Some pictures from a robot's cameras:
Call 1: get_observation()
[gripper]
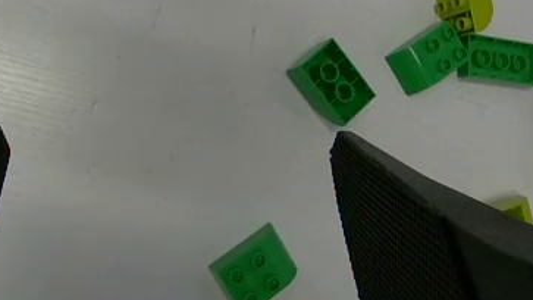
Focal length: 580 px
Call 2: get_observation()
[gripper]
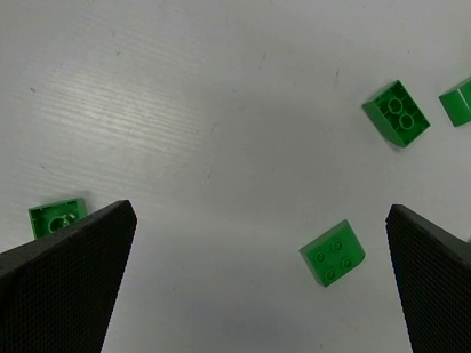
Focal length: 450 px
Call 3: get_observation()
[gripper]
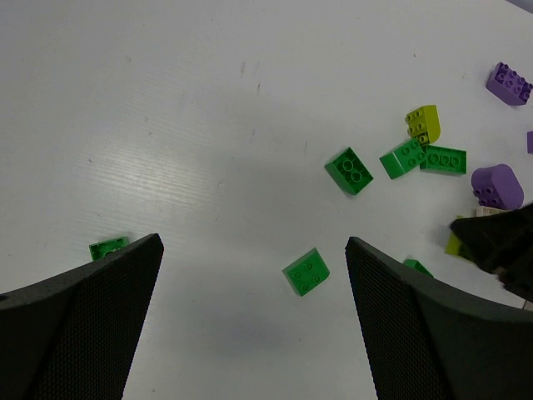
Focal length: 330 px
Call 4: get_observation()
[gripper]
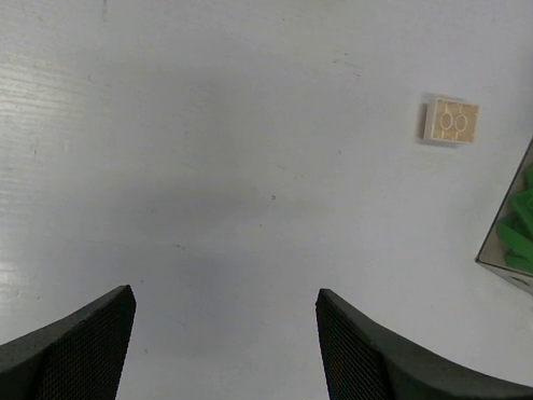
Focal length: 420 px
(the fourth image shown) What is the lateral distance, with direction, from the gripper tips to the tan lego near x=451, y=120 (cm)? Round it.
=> Right 17 centimeters.
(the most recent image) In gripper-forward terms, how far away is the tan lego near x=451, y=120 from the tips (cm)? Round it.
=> 21 centimeters.
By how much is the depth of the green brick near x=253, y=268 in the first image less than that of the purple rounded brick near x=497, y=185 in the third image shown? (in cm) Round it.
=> 8 centimeters.
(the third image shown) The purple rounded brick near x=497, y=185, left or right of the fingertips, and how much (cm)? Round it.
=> Right 30 centimeters.
